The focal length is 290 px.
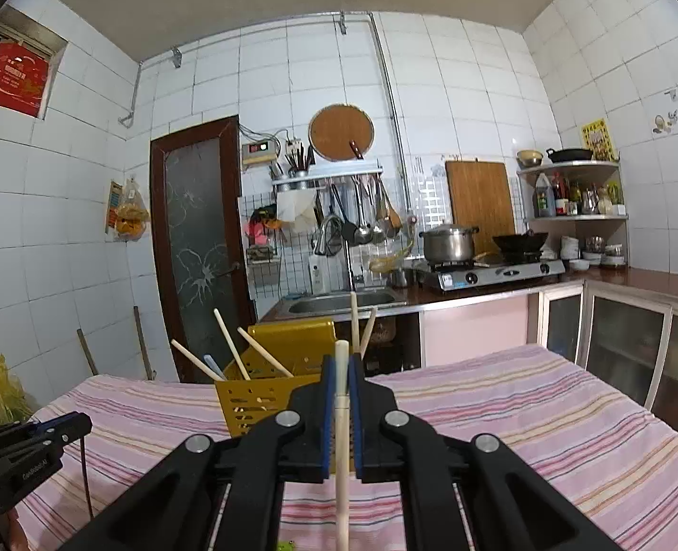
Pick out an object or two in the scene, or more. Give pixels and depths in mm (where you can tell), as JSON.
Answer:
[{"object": "holder", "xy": [253, 392], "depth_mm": 270}, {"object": "pale chopstick", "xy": [342, 473]}]

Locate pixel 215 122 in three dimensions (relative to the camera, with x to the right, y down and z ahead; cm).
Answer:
(-77.4, -97.3, 155.2)

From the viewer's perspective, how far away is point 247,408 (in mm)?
272

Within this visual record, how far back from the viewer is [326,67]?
1.526 meters

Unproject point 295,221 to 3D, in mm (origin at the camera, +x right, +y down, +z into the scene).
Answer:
(-219, -272, 1463)

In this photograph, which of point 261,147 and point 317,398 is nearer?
point 317,398

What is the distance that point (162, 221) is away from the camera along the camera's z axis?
1614 millimetres

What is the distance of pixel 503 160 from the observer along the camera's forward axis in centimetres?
159.5

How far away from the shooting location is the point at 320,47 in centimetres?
150.8

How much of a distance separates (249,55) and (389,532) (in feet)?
7.417

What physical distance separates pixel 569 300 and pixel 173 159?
7.876 feet

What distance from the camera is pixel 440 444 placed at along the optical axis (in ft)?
0.206

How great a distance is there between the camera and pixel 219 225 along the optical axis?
162.8 centimetres

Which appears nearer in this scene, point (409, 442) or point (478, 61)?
point (409, 442)

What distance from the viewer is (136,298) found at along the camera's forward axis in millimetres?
1649

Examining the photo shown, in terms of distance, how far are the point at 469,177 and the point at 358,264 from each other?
866 millimetres

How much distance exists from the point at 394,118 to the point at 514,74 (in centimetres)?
116.3

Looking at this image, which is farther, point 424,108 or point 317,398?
point 424,108
